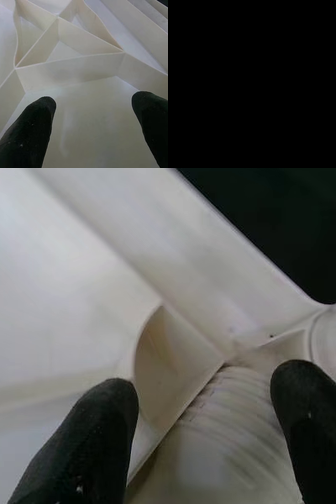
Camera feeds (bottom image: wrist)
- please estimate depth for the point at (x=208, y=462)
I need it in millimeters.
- roughly 101 millimeters
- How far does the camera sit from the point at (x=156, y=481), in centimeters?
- roughly 10.2 centimeters
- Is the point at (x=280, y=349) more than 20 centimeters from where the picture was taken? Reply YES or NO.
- NO
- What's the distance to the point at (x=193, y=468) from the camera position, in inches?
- roughly 4.0 inches
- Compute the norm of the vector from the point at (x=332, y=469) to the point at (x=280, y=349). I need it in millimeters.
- roughly 57 millimeters
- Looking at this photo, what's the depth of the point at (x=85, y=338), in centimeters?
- roughly 12.1 centimeters
